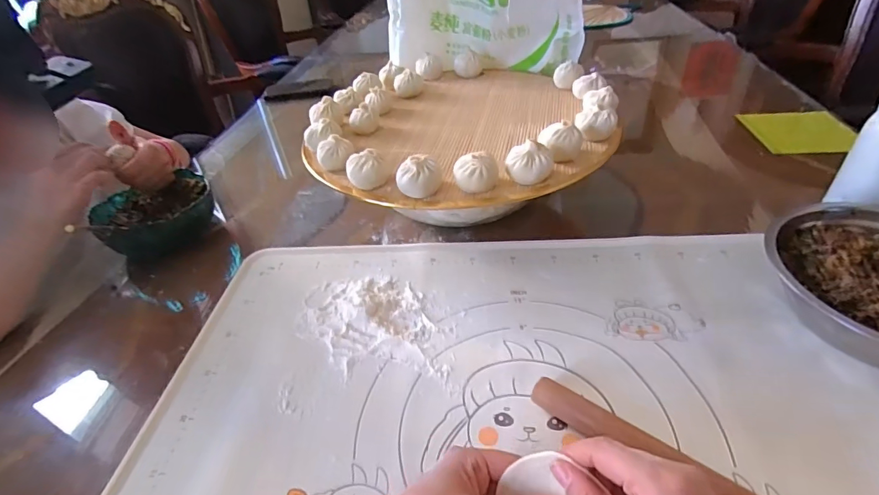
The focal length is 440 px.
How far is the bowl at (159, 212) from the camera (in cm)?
62.8
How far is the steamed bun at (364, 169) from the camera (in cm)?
46.9
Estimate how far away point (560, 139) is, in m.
0.46
